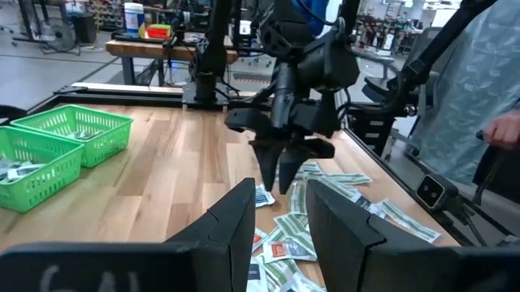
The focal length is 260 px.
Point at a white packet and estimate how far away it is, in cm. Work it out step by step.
Position in the image: (279, 251)
Endpoints: (263, 252), (306, 250)
Span in the image = √((306 - 263)² + (252 - 250)²) = 43 px
True span ≈ 5.5 cm
Distance from the camera = focal length · true span / span in the image = 260 · 5.5 / 43 = 33.3 cm
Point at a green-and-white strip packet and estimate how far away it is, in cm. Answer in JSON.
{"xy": [291, 226], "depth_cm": 36.8}
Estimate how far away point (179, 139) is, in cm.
56.9
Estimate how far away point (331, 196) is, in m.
0.087
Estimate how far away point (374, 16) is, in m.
4.530
